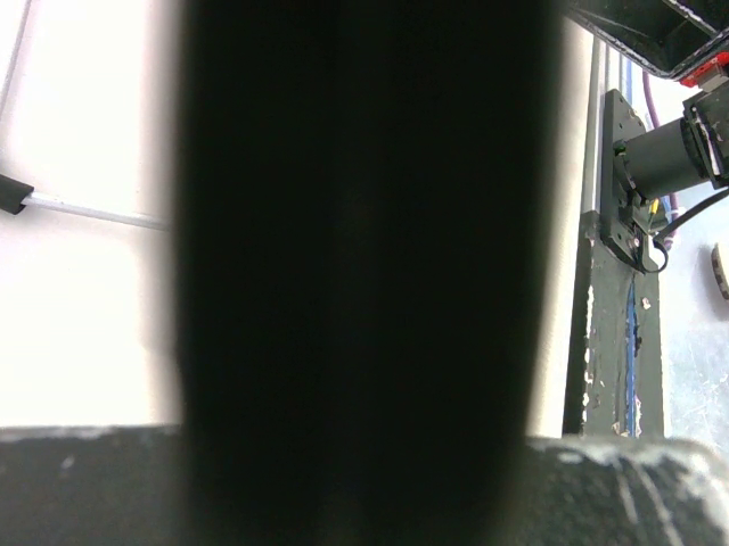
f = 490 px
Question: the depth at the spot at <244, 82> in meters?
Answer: roughly 0.229 m

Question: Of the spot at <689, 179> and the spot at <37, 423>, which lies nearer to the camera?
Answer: the spot at <37, 423>

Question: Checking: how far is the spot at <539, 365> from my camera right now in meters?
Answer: roughly 0.321 m

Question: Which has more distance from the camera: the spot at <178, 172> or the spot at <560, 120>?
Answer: the spot at <560, 120>

